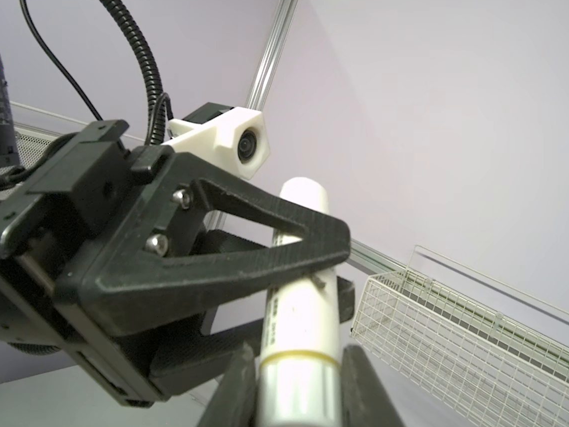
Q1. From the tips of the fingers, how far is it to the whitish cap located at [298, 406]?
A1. 0.5 inches

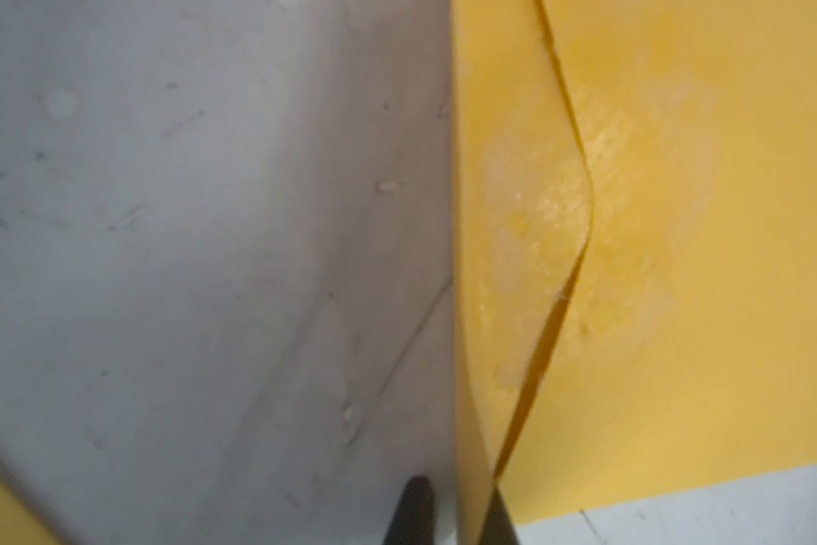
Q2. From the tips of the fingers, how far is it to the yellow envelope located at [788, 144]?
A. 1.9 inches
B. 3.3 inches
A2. B

